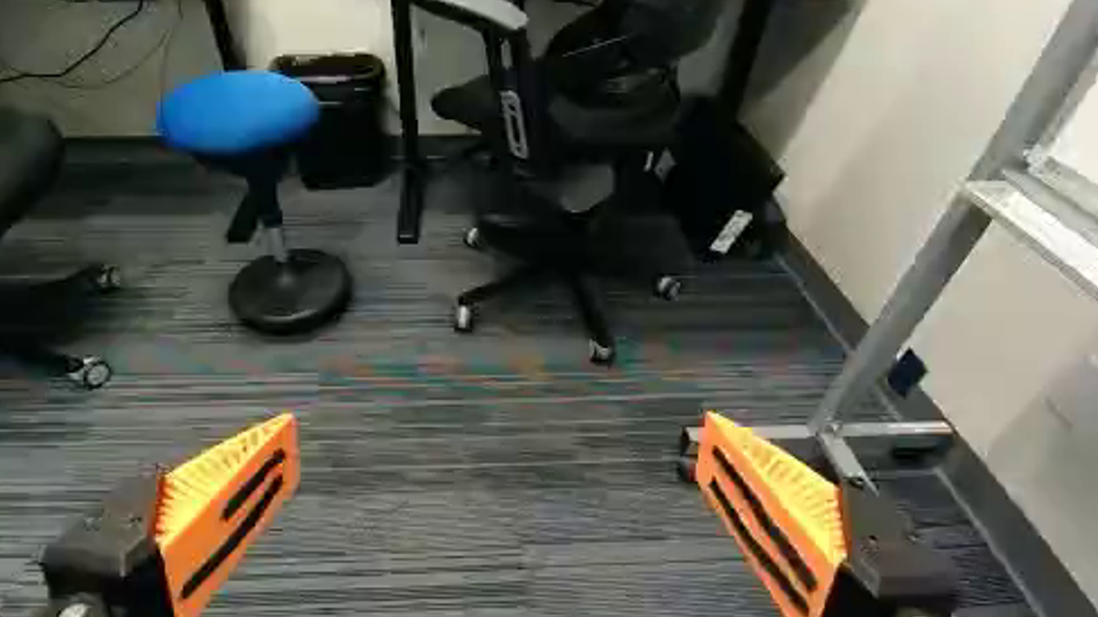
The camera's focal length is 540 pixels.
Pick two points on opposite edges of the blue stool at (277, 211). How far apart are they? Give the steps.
Physical size ≈ 60.9 cm
Edges: (219, 74), (324, 321)
Apparent size = √((324 - 219)² + (321 - 74)²) = 268 px
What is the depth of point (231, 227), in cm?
175.7
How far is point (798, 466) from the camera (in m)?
0.148
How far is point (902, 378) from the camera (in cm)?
123.6
